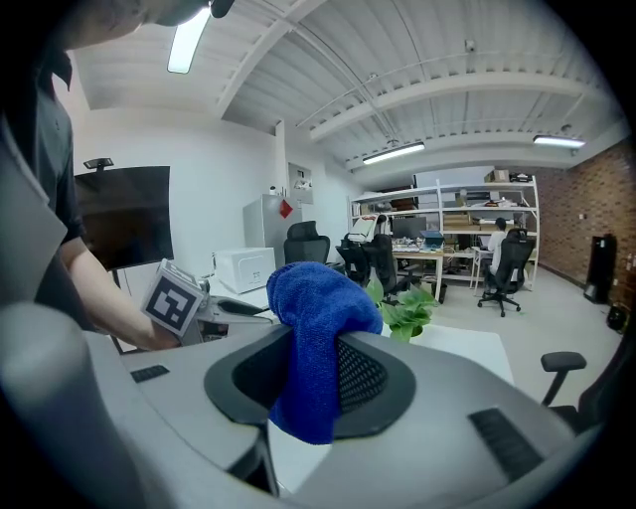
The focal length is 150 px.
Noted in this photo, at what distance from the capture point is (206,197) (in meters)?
1.387

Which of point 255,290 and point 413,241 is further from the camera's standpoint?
point 413,241

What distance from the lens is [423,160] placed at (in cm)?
259.8

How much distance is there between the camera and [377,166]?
3.341 m

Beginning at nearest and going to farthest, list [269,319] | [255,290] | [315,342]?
1. [315,342]
2. [269,319]
3. [255,290]

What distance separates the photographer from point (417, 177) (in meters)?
3.630

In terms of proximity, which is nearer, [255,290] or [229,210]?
[255,290]

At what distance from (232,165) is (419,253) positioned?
2.700 metres

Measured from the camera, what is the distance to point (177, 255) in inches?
46.81

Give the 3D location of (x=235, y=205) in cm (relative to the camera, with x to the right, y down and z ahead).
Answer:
(-96.2, -56.2, 164.1)

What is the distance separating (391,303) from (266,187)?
2249 mm

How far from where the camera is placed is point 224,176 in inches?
59.36

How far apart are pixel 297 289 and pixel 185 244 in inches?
68.84

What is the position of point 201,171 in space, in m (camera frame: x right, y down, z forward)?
(-1.260, -0.892, 1.308)

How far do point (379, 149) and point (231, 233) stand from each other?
341.6 centimetres

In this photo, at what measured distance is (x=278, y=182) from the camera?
201.2cm

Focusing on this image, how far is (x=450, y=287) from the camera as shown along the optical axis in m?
2.085

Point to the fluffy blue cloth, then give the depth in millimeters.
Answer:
[316, 297], 95 millimeters
